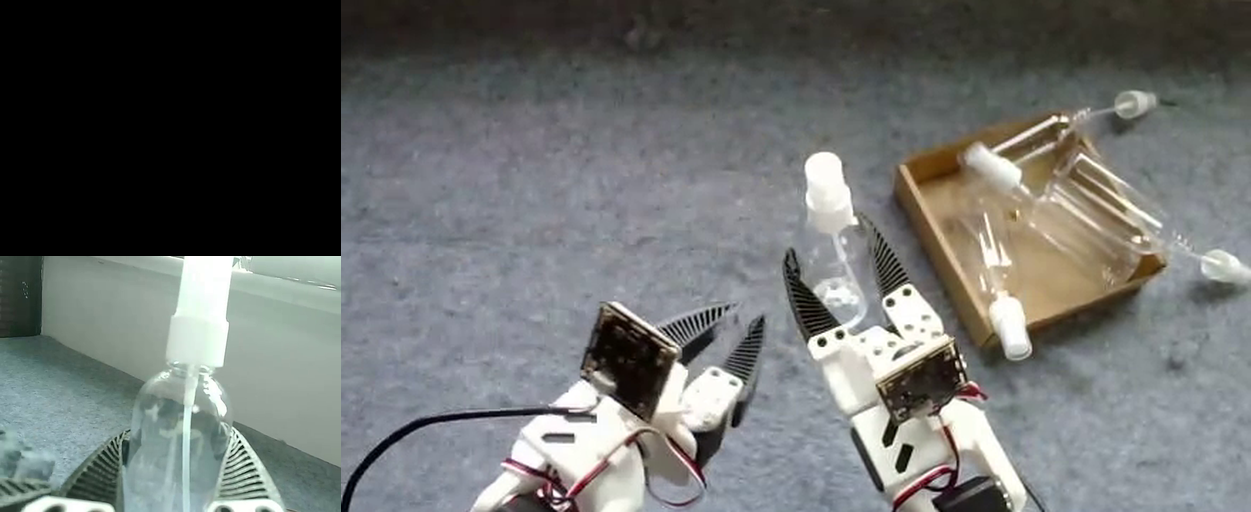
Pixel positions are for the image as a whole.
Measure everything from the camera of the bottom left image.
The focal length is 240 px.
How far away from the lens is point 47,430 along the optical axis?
0.340 meters

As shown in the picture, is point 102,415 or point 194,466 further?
point 102,415

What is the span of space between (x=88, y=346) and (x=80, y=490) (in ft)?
2.033

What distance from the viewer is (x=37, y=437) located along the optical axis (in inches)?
12.75

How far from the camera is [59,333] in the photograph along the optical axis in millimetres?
692

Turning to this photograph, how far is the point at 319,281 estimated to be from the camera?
0.343 m

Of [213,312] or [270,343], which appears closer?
[213,312]

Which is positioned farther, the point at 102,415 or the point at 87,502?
the point at 102,415

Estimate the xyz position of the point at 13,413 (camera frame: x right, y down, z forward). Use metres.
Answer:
(-0.241, 0.044, 0.357)

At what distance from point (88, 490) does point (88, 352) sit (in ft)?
2.035

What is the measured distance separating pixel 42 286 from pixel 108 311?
256 millimetres

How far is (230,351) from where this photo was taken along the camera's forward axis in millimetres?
464

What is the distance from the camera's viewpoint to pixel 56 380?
484 millimetres

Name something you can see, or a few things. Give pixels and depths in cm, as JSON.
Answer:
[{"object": "dip tube", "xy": [186, 432], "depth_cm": 9.4}]

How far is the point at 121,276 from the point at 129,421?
13.39 inches

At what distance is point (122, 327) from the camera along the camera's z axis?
57.8 cm

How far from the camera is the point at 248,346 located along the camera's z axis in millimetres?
446

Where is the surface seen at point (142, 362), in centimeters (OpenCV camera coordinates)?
(-8.2, -5.1, 57.2)
